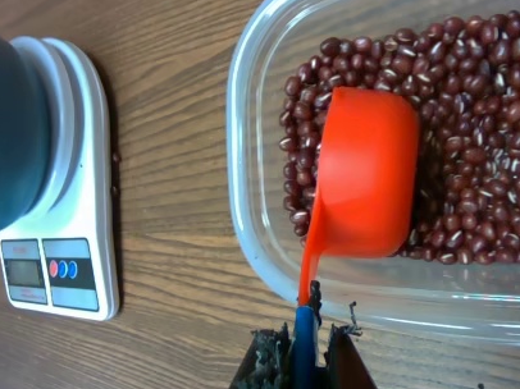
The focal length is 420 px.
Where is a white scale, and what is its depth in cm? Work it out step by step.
Position in the image: (56, 252)
Edge pixels: (45, 38), (61, 314)
Span in the image = sqrt((61 - 45)^2 + (314 - 38)^2) = 276 px
Real span ≈ 21.3 cm
Distance = focal length * real span / span in the image = 420 * 21.3 / 276 = 32.4 cm
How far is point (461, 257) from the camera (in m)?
0.153
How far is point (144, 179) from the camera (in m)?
0.299
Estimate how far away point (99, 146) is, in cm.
29.9
